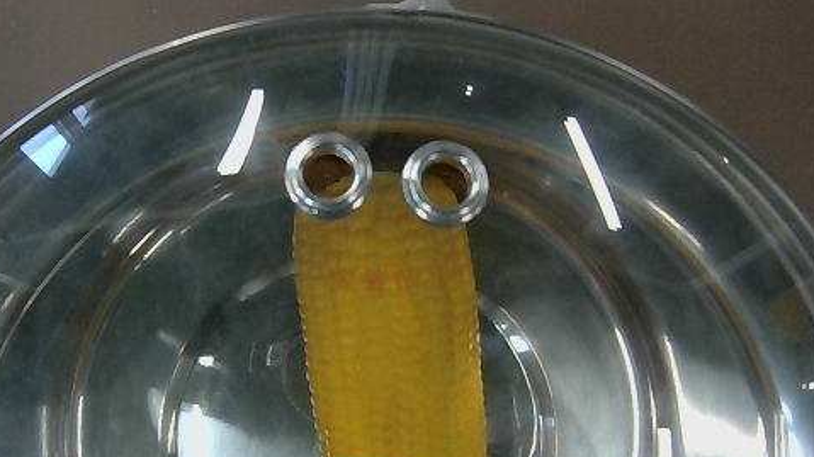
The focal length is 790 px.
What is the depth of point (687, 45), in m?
0.28
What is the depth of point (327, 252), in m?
0.21
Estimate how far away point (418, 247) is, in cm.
20.6
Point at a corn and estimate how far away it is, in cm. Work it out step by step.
Location: (384, 279)
Opposite edges: (306, 346), (477, 332)
Size in pixels = √((477 - 306)² + (346 - 332)²) = 172 px
True size ≈ 4.8 cm
Depth = focal length · true size / size in pixels = 790 · 4.8 / 172 = 22.0 cm
